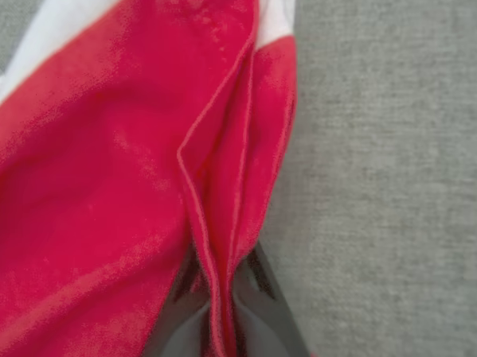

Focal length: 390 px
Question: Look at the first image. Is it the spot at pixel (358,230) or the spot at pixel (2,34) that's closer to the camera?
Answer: Of the spot at pixel (358,230) and the spot at pixel (2,34), the one in front from the camera's view is the spot at pixel (358,230).

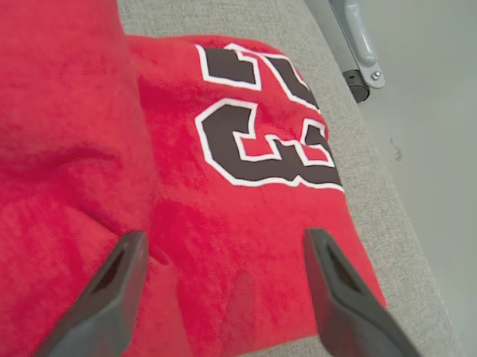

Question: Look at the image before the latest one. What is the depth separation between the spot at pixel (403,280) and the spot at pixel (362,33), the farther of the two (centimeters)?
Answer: The depth of the spot at pixel (362,33) exceeds that of the spot at pixel (403,280) by 2.1 cm.

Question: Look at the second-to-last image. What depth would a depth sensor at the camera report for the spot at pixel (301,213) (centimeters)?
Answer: The camera's distance to the spot at pixel (301,213) comes out to 9.6 cm.

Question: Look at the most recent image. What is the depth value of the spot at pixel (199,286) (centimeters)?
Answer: The image puts the spot at pixel (199,286) at a depth of 13.0 cm.

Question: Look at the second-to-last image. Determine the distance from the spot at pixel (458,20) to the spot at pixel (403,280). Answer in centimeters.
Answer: The real-world distance between the spot at pixel (458,20) and the spot at pixel (403,280) is approximately 6.8 cm.

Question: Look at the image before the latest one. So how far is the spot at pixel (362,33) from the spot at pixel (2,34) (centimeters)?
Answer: The actual distance between the spot at pixel (362,33) and the spot at pixel (2,34) is close to 11.4 cm.

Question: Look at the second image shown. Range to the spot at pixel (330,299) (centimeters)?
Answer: Measured from the camera, the spot at pixel (330,299) is 8.4 cm away.

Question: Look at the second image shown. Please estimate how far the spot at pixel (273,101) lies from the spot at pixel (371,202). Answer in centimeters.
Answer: In the real scene, the spot at pixel (273,101) and the spot at pixel (371,202) are separated by 9.5 cm, point to point.

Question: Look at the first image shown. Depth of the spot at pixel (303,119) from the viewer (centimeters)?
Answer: The spot at pixel (303,119) appears at a camera distance of 10.4 cm.

